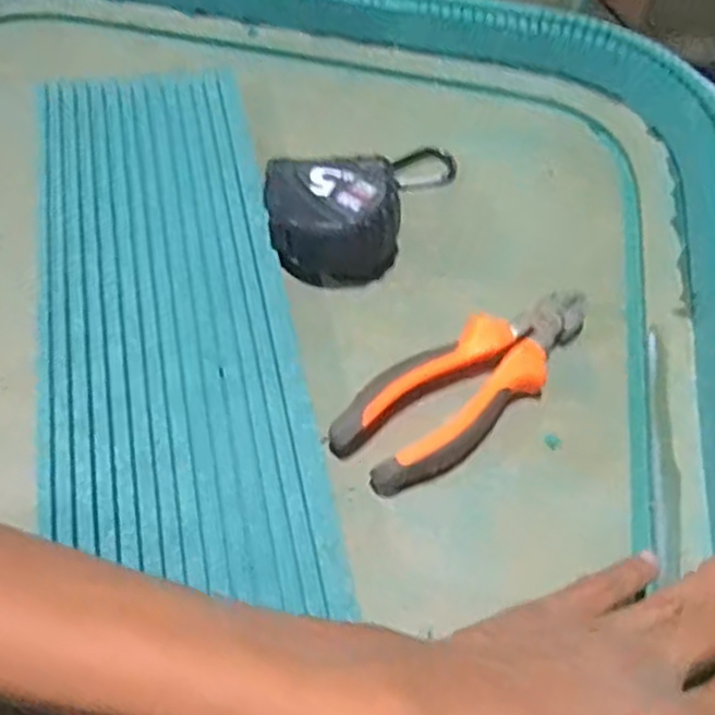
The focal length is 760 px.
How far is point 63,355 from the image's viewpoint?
0.370m

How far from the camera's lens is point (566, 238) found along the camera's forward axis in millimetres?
461

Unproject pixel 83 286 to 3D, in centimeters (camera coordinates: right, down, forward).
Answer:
(-14.1, -3.7, 39.2)

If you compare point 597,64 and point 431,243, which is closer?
point 431,243

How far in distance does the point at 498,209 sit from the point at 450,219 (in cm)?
3.3

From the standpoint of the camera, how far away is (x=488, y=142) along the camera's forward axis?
500mm

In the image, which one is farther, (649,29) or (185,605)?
(649,29)

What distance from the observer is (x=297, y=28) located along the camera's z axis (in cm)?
54.5

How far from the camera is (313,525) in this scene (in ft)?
1.085

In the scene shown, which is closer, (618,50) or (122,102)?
(122,102)

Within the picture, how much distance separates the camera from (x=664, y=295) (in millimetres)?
438

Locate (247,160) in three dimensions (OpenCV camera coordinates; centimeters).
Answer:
(-6.5, -11.6, 45.2)

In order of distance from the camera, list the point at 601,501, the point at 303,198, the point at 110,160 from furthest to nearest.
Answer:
1. the point at 110,160
2. the point at 303,198
3. the point at 601,501

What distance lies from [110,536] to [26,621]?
99 mm

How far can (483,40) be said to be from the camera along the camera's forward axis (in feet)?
1.761

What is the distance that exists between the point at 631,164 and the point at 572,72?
8.4 centimetres

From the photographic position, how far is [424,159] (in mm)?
473

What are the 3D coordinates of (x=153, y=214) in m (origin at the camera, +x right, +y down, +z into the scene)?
(-0.114, -0.080, 0.426)

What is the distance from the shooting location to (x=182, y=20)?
1.797 ft

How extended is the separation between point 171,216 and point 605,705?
0.321m

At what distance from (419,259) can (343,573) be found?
191 mm

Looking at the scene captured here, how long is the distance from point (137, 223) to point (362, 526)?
0.209 metres

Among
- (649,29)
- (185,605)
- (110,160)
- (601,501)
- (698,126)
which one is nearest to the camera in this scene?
(185,605)
